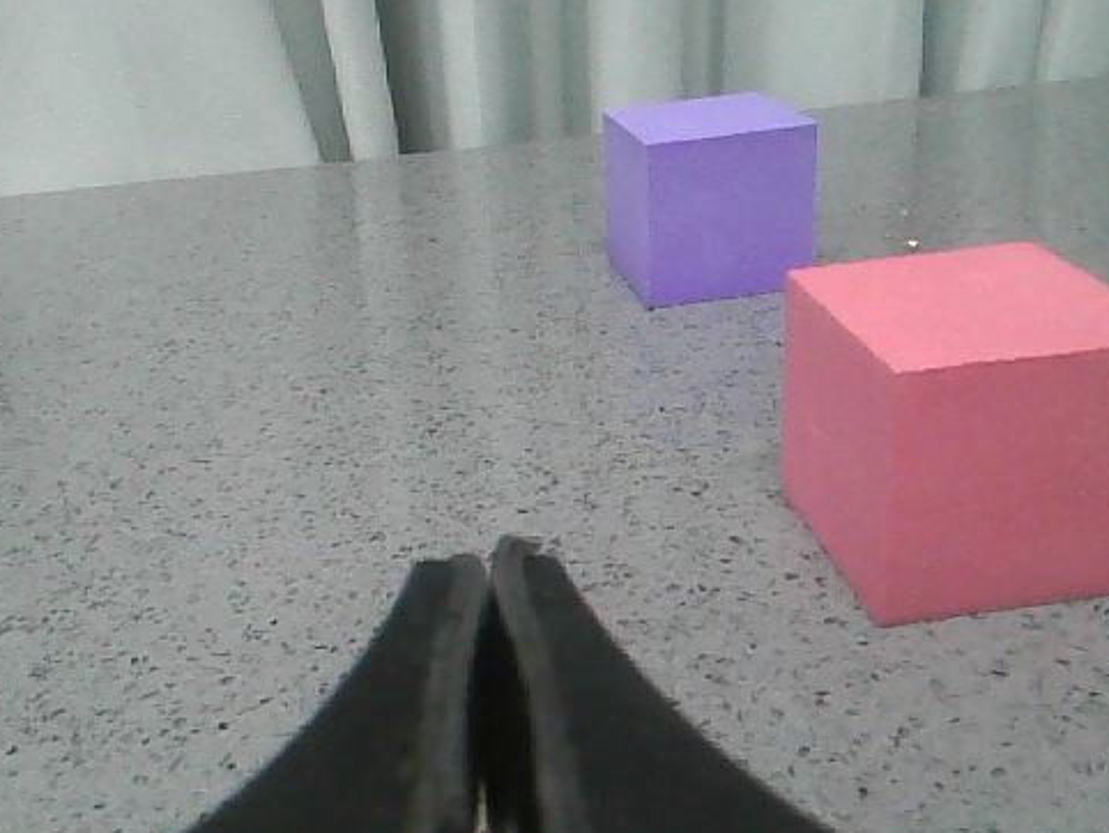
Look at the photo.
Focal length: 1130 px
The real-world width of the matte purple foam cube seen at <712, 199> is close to 0.08m.
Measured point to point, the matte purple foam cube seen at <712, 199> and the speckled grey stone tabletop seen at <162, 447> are 0.20m apart.
